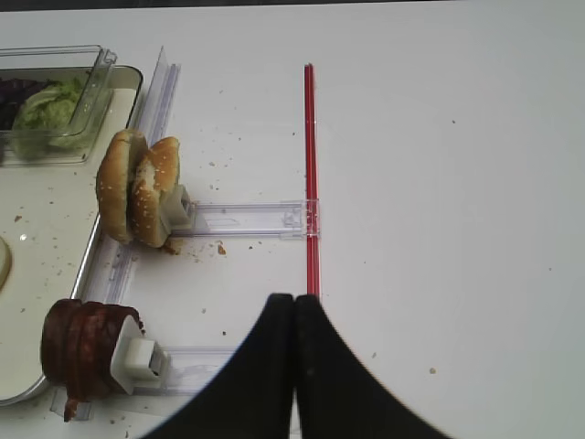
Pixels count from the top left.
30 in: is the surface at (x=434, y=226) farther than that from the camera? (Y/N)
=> N
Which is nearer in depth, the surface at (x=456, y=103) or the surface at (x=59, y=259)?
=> the surface at (x=59, y=259)
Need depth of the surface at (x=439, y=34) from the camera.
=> around 21.8 in
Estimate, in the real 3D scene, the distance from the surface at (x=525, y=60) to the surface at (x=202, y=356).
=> around 18.6 in
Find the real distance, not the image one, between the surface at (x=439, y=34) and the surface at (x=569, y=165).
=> around 9.2 in
